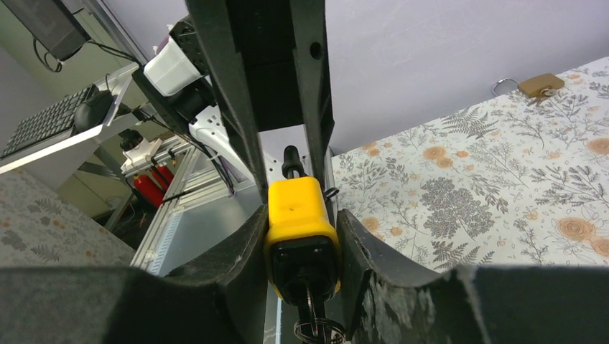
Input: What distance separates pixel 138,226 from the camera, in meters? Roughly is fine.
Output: 2.65
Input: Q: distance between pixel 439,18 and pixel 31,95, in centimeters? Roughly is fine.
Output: 278
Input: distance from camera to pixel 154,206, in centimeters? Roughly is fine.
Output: 276
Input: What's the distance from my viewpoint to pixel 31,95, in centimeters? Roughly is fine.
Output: 223
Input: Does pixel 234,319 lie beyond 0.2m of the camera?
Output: Nope.
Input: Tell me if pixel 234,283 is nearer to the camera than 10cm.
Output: Yep.
